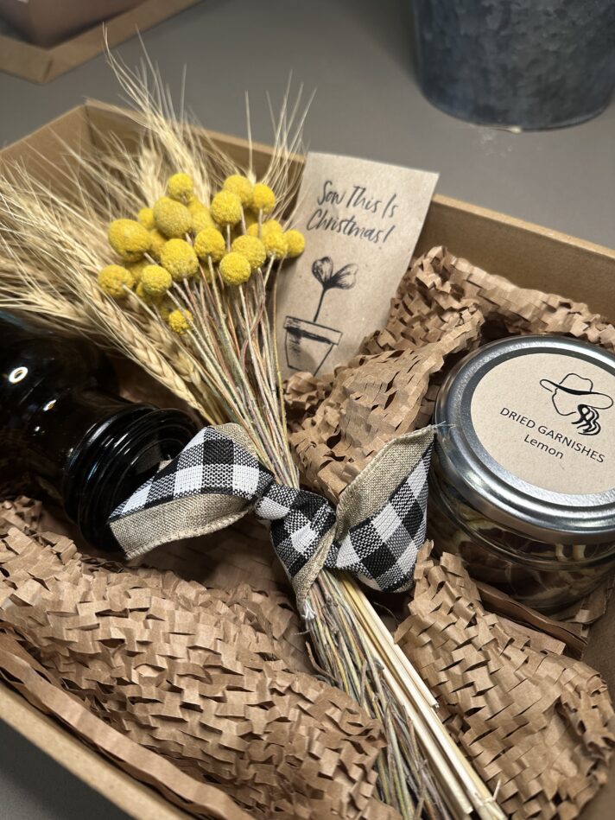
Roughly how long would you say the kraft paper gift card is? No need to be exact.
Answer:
about 11 centimeters
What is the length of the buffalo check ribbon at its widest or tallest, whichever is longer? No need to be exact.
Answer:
about 12 centimeters
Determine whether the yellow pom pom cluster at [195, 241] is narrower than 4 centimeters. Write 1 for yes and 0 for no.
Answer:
0
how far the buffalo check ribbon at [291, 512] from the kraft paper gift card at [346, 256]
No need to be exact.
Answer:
about 16 centimeters
